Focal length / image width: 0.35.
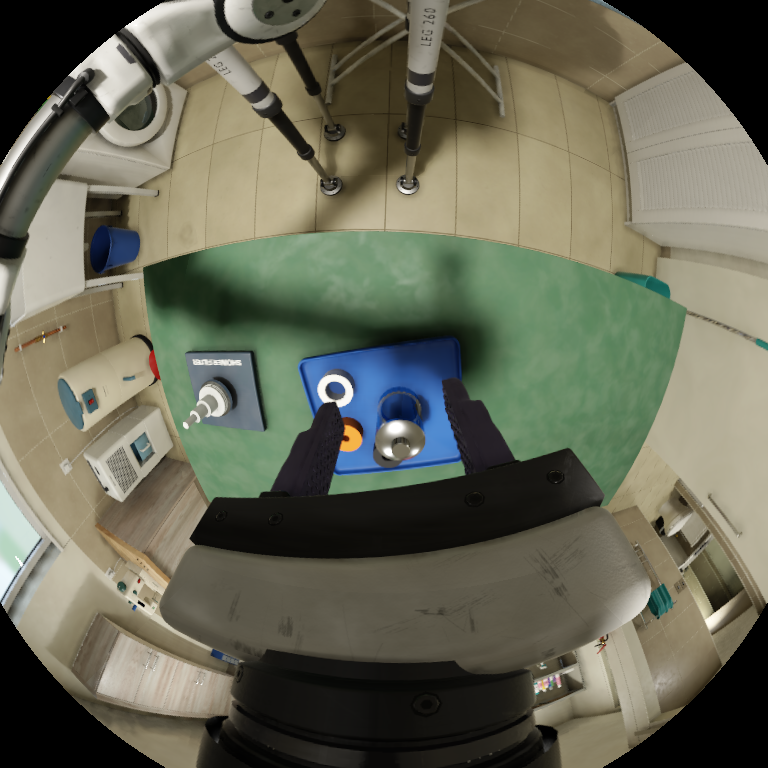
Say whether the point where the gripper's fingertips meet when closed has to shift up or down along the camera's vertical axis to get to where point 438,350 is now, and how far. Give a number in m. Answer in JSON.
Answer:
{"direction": "up", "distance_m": 0.055}

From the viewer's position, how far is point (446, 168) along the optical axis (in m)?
0.85

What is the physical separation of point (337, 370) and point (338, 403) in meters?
0.04

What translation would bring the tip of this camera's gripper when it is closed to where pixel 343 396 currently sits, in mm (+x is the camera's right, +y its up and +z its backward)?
(-57, -4, -193)

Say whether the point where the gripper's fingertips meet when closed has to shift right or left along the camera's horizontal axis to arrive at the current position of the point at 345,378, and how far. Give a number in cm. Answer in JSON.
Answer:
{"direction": "left", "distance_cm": 5.2}

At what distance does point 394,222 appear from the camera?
3.194 ft

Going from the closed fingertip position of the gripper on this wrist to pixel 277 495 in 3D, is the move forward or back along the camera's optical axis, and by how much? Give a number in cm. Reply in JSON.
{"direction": "back", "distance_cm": 7.1}

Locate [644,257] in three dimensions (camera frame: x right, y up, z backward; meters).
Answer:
(1.525, 0.741, -0.889)

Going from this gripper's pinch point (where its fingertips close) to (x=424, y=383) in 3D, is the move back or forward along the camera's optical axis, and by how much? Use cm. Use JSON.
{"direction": "forward", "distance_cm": 19.8}

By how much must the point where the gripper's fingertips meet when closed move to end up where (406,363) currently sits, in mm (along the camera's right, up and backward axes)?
(25, 39, -188)

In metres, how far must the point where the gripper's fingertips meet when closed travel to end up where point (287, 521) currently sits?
0.10

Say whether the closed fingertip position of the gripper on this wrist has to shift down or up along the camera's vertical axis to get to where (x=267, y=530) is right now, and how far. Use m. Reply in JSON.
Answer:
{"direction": "down", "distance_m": 0.025}

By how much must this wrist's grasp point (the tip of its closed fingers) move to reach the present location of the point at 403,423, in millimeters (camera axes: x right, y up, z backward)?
(16, -29, -126)

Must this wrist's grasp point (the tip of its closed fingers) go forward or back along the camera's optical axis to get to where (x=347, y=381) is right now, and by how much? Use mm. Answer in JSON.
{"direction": "forward", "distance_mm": 177}

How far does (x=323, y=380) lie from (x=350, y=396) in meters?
0.04

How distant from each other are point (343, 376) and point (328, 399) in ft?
0.12

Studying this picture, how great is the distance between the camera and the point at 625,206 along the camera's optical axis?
78.9 centimetres

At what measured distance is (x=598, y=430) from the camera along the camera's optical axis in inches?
15.02

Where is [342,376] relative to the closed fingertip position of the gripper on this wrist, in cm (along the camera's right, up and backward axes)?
(-5.6, 2.2, -17.6)

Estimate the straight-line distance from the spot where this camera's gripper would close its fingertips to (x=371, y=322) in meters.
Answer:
0.19
